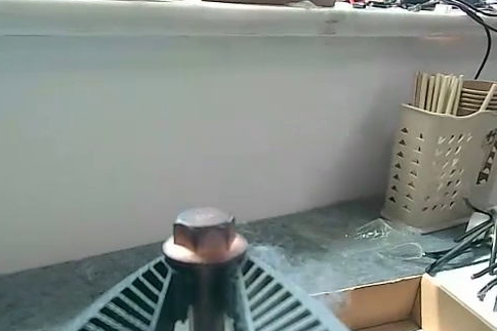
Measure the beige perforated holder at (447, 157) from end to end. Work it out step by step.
Physical size ~ 15.8 cm
Edges: (434, 231), (457, 115)
Size in the image = sqrt((457 - 434)**2 + (231 - 115)**2) = 118 px
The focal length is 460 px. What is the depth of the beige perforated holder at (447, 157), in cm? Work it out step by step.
Depth = focal length * physical size / size in the image = 460 * 15.8 / 118 = 61.6 cm
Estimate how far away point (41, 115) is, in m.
0.438
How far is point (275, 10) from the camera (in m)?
0.487
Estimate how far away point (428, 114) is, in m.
0.570
